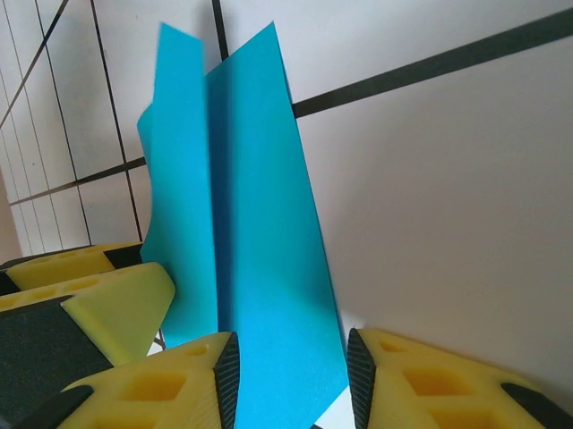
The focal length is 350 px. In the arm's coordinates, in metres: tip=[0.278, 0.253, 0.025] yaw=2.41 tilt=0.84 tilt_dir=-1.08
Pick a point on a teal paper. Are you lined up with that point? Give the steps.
Teal paper: at (177, 243)
Spot straight below the gripper: (326, 330)
Gap right in the image ≈ -0.061 m
Gap up in the image ≈ 0.017 m
Image right, in the arm's axes = (cos(yaw), sin(yaw)) = (cos(2.41), sin(2.41)) = (-0.744, 0.668)
Image up, in the arm's axes = (-sin(yaw), cos(yaw)) = (-0.668, -0.744)
Move = gap right × image right + gap up × image up = -0.061 × (-0.744, 0.668) + 0.017 × (-0.668, -0.744) = (0.034, -0.053) m
Target = tip + move = (0.278, 0.253) + (0.034, -0.053) = (0.312, 0.200) m
Length of the move = √(0.034² + (-0.053)²) = 0.063 m
Lined up (within 0.02 m)? 0.063 ≥ 0.02, so no
